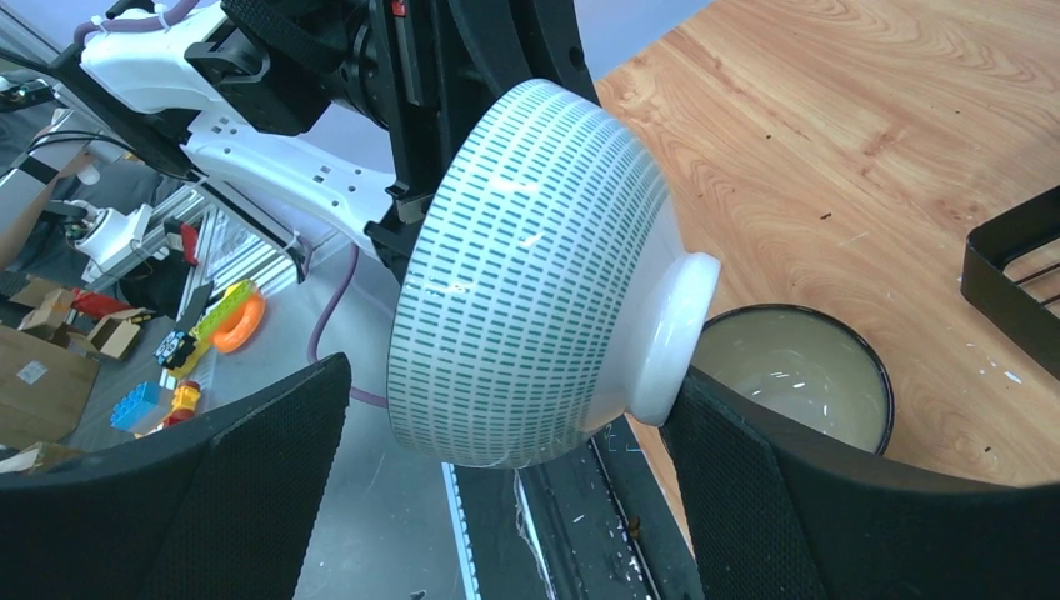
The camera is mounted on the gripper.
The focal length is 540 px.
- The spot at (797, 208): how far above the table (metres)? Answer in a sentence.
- It's 0.000 m up.
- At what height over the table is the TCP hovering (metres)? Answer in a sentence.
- The tips are 0.259 m up.
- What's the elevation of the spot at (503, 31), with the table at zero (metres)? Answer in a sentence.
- Its height is 0.298 m.
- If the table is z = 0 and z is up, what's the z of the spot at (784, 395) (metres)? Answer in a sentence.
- Its height is 0.018 m.
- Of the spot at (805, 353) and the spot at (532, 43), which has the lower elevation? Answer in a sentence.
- It's the spot at (805, 353).
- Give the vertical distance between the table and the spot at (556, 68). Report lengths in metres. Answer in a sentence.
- Its height is 0.278 m.
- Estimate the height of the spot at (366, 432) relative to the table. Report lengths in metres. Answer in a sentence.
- It's 0.000 m up.
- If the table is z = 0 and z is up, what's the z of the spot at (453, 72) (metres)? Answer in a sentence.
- Its height is 0.295 m.
